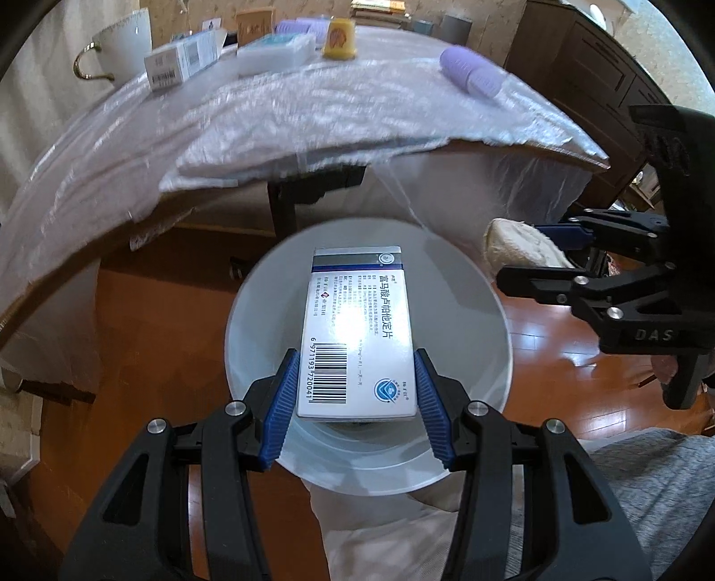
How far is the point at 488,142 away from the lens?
5.58 inches

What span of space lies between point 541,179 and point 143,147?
1.664 feet

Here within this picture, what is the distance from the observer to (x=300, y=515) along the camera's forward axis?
672 mm

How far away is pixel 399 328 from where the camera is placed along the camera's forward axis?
12.2cm

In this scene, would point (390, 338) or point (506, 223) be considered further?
point (506, 223)

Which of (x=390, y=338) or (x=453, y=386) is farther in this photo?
(x=390, y=338)

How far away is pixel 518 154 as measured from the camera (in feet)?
0.512

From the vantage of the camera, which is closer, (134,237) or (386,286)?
(134,237)

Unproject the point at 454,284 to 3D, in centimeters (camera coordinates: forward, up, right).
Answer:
(29.0, 1.0, 11.0)

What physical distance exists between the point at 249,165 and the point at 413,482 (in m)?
0.243

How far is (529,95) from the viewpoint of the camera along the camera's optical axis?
0.235 metres

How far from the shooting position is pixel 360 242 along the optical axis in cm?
29.4

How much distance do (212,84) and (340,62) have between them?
0.118 metres

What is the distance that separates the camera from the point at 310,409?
0.334 feet

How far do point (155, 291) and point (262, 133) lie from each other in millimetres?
1113

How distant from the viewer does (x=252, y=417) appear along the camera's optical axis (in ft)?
0.246

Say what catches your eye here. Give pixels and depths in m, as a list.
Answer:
- open white trash bin (473,286): 0.277 m
- tissue (518,243): 0.131 m
- floor (156,313): 0.874 m
- white medicine box (357,330): 0.122 m

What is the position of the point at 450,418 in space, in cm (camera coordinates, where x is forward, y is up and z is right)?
(7.4, -3.8, 2.9)
